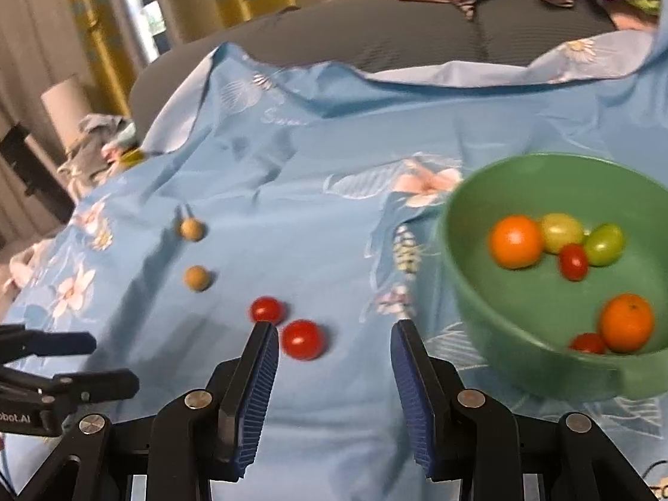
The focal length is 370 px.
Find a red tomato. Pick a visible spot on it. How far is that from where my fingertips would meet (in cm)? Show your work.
Where the fingertips would meet: at (340, 336), depth ≈ 12.9 cm
Red tomato: at (301, 338), depth ≈ 25.6 cm
Forward = object depth − fingertip depth = 25.6 − 12.9 = 12.7 cm
Right of the fingertips ≈ -2.7 cm
Down from the fingertips ≈ 3.7 cm
Straight-line distance = √(forward² + right² + down²) = √(12.7² + (-2.7)² + 3.7²) = 13.5 cm
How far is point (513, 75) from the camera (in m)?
0.504
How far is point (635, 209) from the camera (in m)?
0.232
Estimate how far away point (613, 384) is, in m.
0.133
